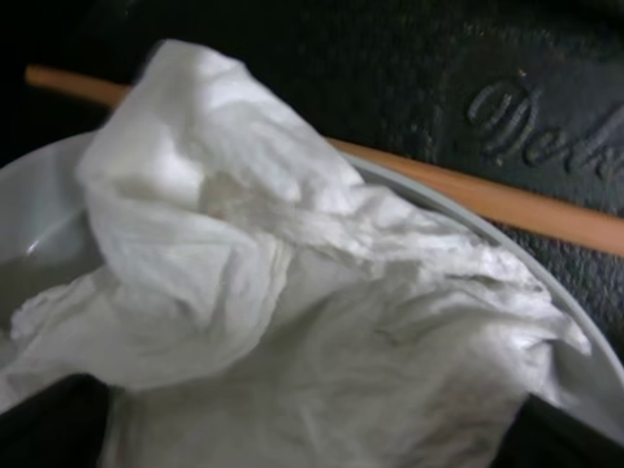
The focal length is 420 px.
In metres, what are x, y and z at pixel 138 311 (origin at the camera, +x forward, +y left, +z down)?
(0.085, 0.036, 0.016)

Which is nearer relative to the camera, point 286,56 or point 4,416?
point 4,416

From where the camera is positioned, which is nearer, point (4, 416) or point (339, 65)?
point (4, 416)

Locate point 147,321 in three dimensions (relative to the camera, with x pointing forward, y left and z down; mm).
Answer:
(85, 34, 18)

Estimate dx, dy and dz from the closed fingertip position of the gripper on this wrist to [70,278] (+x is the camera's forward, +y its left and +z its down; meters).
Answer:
(0.004, 0.053, -0.024)

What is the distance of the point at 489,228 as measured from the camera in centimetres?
7.9

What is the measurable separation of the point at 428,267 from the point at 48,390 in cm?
7.4

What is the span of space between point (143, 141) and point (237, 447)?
0.063 metres

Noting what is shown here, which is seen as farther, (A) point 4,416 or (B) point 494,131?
(B) point 494,131

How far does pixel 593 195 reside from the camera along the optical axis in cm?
9.0

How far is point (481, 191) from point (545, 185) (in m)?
0.013

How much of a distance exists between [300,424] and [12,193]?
0.076 metres

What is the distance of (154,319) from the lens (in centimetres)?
8.4

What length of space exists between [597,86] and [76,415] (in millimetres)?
118

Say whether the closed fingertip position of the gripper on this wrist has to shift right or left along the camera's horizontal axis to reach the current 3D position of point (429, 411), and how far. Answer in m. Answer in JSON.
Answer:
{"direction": "right", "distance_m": 0.027}

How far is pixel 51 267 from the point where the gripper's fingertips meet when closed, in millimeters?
64

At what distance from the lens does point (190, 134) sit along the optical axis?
78 millimetres

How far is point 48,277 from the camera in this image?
0.325 ft

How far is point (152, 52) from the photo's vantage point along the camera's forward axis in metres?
0.094

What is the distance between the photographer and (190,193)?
80mm

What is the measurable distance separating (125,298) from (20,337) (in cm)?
3.0

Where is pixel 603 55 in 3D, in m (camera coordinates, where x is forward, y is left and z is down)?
(0.083, -0.055, -0.034)

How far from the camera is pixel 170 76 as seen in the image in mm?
79

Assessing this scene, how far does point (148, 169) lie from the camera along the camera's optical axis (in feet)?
0.254
